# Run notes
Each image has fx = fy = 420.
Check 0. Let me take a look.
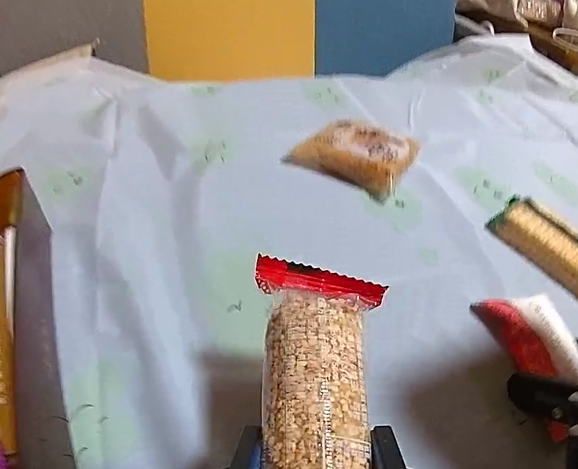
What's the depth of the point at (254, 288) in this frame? It's roughly 0.220 metres from the lens.
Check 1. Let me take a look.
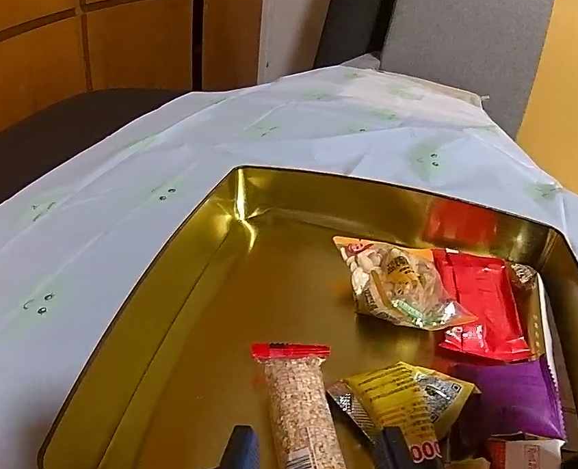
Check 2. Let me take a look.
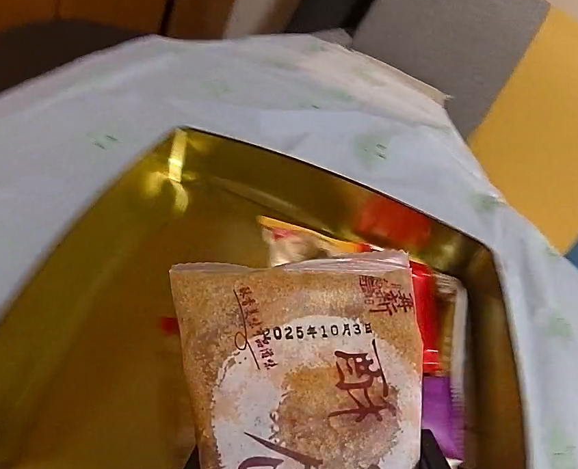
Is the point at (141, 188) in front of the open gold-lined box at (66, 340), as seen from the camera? No
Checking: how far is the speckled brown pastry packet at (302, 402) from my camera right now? The camera is 0.092 metres from the speckled brown pastry packet at (302, 402).
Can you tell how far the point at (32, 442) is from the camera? Looks like 0.165 metres.
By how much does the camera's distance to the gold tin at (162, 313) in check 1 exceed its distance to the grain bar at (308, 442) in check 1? Looks like 0.078 metres.
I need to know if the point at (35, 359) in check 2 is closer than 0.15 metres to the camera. No
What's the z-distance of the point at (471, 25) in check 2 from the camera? 0.859 metres.
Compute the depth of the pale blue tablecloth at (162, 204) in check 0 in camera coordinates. The camera is 0.279 metres from the pale blue tablecloth at (162, 204) in check 0.
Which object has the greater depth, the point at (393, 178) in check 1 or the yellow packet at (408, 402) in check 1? That's the point at (393, 178) in check 1.
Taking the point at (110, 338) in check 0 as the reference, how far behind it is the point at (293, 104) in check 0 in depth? 0.209 metres.
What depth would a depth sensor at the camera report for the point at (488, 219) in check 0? That's 0.281 metres.
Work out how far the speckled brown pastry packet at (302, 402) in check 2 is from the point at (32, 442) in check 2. About 0.165 metres.
